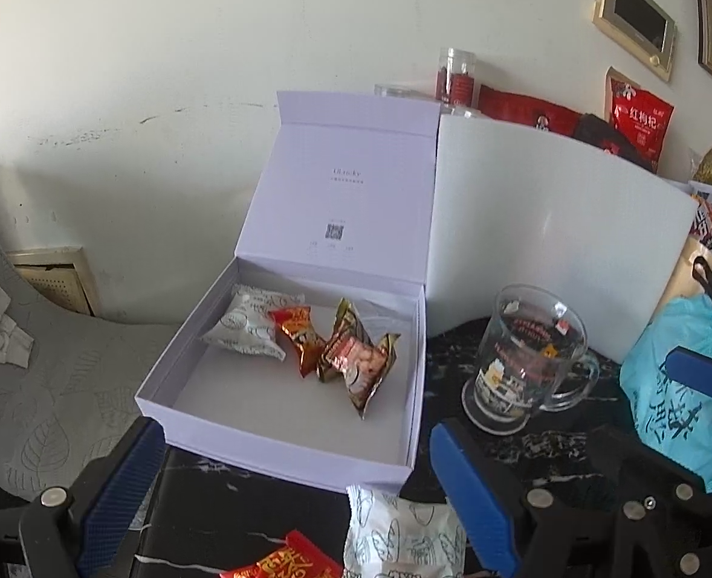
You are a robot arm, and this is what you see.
how much deeper in the frame is the white board near 553,253 than the open white gift box near 214,428
Measure in inches.
roughly 6.1 inches
Would the surface at 238,423 be farther from the viewpoint than the white bread packet near 402,543?
yes
checking depth order, the surface at 411,189 or the surface at 390,401 nearer the camera?
the surface at 390,401
Find the distance between the surface at 546,387 and the camera. Measure in inches.
roughly 10.8 inches
